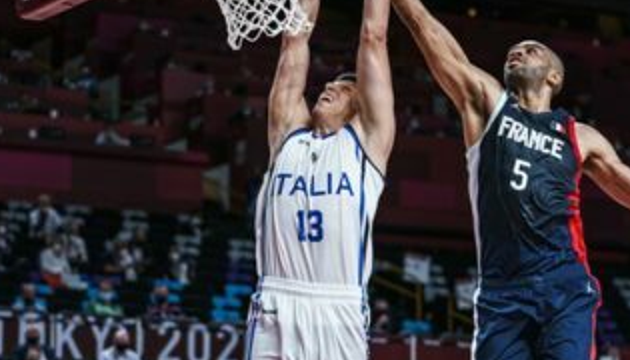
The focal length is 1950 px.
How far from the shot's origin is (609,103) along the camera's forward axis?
3869cm

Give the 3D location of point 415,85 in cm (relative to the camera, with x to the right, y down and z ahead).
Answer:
(191, -181, 3719)

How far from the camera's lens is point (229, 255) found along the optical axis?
29.2m

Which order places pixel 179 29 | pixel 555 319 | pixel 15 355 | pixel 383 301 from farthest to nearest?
1. pixel 179 29
2. pixel 383 301
3. pixel 15 355
4. pixel 555 319

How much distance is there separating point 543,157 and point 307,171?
1059 mm

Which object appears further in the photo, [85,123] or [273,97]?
[85,123]

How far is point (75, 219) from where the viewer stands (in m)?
28.3

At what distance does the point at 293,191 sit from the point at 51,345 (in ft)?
51.4

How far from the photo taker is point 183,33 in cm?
3705

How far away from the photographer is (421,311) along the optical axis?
98.6 ft

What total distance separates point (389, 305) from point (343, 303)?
2165 cm

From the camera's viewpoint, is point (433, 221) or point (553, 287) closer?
point (553, 287)

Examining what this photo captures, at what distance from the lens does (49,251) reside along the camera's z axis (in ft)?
86.1

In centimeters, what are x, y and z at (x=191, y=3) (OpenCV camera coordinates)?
(-247, -353, 3905)

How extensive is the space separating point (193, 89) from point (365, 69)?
1024 inches

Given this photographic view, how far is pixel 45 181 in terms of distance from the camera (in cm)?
3115

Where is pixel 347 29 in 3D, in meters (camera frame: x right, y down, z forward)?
(0.66, -3.09, 39.90)

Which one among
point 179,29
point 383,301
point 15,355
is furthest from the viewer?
point 179,29

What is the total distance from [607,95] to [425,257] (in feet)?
29.4

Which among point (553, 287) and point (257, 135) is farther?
point (257, 135)

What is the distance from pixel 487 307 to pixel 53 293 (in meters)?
17.6

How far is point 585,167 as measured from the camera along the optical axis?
8.82 metres

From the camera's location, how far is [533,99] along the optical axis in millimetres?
8730
